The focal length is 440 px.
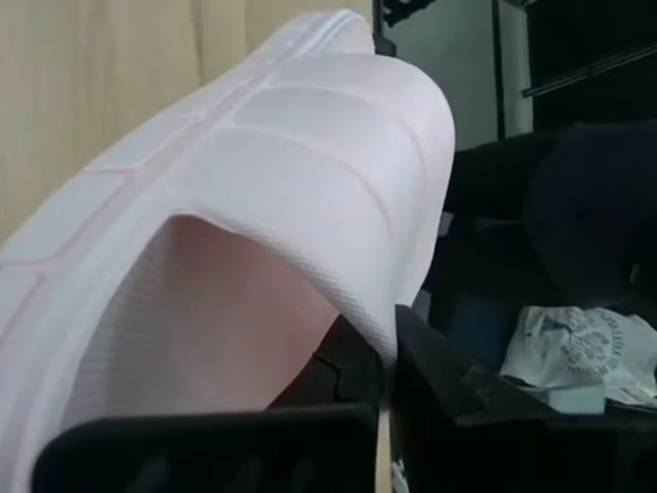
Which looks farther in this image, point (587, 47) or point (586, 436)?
point (587, 47)

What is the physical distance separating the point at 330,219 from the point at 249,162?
0.077 feet

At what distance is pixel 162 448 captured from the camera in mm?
36

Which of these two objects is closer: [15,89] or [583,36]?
[15,89]

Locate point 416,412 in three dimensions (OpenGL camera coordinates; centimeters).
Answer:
(1.5, -2.9, -7.6)

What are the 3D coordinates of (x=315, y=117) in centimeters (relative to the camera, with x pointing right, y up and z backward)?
(-0.3, 3.4, -11.7)

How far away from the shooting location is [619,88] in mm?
2115

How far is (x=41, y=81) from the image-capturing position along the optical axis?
0.221 meters

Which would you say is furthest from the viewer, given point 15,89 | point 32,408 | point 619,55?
point 619,55

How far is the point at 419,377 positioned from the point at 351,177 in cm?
5.0

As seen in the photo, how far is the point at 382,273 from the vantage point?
9.5cm

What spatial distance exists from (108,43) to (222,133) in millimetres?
184

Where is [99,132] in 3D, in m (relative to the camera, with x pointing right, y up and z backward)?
(-0.120, 0.060, -0.236)

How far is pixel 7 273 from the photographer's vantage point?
0.078 metres

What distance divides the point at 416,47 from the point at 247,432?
231.0 centimetres

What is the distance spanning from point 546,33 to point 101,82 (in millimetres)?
2889

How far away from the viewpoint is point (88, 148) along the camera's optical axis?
23.2 centimetres

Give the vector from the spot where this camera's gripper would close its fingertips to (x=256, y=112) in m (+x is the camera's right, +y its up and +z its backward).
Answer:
(-0.033, 0.055, -0.007)

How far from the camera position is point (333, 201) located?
96mm

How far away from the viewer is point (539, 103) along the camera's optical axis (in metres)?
2.467

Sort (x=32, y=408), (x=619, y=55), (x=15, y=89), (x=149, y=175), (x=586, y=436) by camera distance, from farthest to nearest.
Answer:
(x=619, y=55) → (x=15, y=89) → (x=149, y=175) → (x=32, y=408) → (x=586, y=436)

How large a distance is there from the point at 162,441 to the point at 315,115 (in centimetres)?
9.6

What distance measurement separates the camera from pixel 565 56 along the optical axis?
7.811ft

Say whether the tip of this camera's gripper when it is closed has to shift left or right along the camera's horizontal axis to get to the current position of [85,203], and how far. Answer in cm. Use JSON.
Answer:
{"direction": "left", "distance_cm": 6.2}

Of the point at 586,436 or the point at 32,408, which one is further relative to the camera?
the point at 32,408

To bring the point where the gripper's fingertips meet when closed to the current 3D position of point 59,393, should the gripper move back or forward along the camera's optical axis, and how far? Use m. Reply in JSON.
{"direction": "back", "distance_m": 0.037}

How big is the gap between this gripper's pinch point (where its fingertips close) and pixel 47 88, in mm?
215
